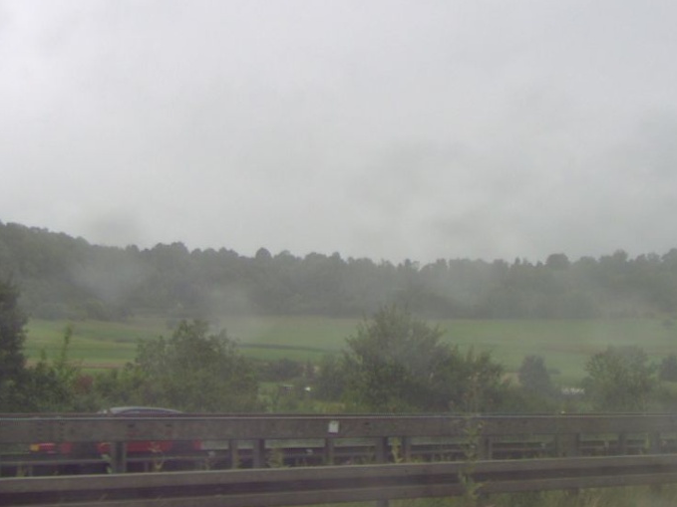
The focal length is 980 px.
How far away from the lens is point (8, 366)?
104ft

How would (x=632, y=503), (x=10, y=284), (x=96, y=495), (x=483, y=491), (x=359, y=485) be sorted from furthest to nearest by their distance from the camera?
(x=10, y=284) → (x=632, y=503) → (x=483, y=491) → (x=359, y=485) → (x=96, y=495)

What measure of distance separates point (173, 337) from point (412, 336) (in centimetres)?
2975

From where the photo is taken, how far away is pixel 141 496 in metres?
7.27

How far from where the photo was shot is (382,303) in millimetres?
42465

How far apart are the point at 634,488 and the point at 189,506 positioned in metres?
5.11

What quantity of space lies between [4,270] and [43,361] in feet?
13.6

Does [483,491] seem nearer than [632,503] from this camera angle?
Yes

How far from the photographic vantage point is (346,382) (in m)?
41.0

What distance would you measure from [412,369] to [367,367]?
6.93ft

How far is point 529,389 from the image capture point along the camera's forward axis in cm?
4611

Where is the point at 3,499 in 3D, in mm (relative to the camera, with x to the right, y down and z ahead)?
(-2401, 1682, 6712)

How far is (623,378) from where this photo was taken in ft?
166

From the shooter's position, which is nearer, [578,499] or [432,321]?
[578,499]

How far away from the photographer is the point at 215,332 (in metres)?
64.2

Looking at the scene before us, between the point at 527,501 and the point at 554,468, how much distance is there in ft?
1.71

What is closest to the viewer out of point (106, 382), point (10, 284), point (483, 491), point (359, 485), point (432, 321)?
point (359, 485)

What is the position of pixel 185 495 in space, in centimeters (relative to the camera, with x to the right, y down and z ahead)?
(-120, 183, 753)

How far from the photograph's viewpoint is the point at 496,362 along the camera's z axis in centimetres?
4294

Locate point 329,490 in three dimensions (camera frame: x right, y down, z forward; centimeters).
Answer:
(-8, 197, 838)

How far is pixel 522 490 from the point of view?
9.91 meters

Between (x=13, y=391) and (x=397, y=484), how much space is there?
25329 millimetres

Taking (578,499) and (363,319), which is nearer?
(578,499)
